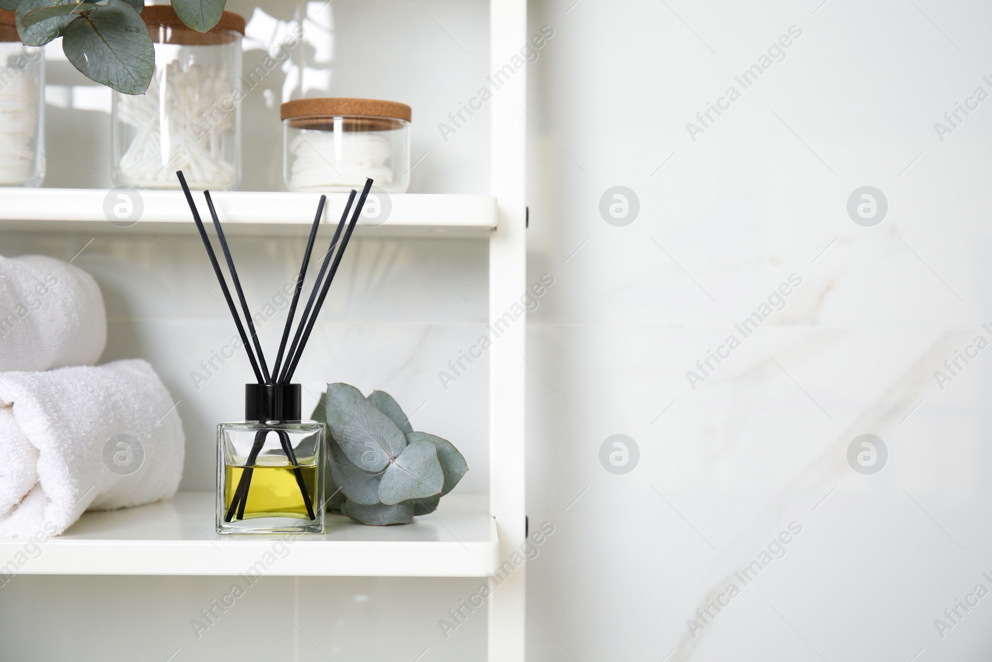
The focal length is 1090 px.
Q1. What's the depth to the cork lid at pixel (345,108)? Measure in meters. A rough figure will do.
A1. About 0.74 m.

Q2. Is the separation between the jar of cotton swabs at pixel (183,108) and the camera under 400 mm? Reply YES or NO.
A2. NO.

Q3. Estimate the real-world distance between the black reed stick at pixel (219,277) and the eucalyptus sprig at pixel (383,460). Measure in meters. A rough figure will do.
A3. About 0.16 m.

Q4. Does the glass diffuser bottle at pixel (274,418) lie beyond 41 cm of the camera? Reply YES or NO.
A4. YES.

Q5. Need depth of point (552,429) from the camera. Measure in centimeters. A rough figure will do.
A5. About 85 cm.

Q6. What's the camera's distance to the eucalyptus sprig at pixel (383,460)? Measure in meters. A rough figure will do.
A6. About 0.70 m.

